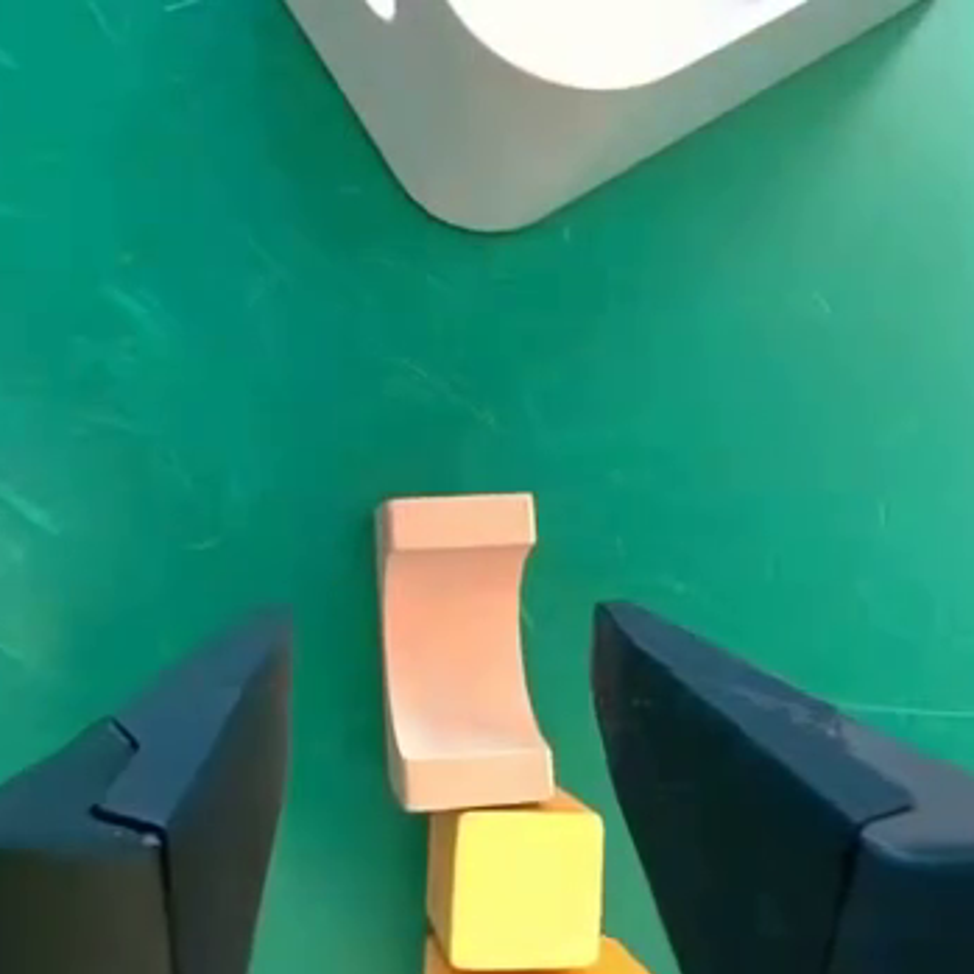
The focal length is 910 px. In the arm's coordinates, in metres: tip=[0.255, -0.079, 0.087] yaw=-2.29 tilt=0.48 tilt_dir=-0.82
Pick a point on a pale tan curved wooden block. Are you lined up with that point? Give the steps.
Pale tan curved wooden block: pixel (453, 542)
Spot straight below the gripper: (406, 625)
Offset right in the picture ≈ 0.009 m
Offset up in the picture ≈ 0.017 m
Picture right, in the arm's axes = (cos(yaw), sin(yaw)) = (cos(-2.29), sin(-2.29)) = (-0.659, -0.752)
Picture up, in the arm's axes = (-sin(yaw), cos(yaw)) = (0.752, -0.659)
Move = offset right × picture right + offset up × picture up = 0.009 × (-0.659, -0.752) + 0.017 × (0.752, -0.659) = (0.007, -0.018) m
New position = tip + move = (0.255, -0.079) + (0.007, -0.018) = (0.262, -0.097) m
Distance to move = √(0.007² + (-0.018)²) = 0.019 m
Lined up (within 0.02 m)? 0.019 < 0.02, so yes
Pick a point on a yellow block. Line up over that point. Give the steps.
Yellow block: pixel (514, 866)
Spot straight below the gripper: (406, 625)
Offset right in the picture ≈ 0.020 m
Offset up in the picture ≈ -0.046 m
Picture right, in the arm's axes = (cos(yaw), sin(yaw)) = (cos(-2.29), sin(-2.29)) = (-0.659, -0.752)
Picture up, in the arm's axes = (-sin(yaw), cos(yaw)) = (0.752, -0.659)
Move = offset right × picture right + offset up × picture up = 0.020 × (-0.659, -0.752) + (-0.046) × (0.752, -0.659) = (-0.048, 0.015) m
New position = tip + move = (0.255, -0.079) + (-0.048, 0.015) = (0.207, -0.064) m
Distance to move = √((-0.048)² + 0.015²) = 0.050 m
Lined up to begin with (within 0.02 m)? 0.050 ≥ 0.02, so no
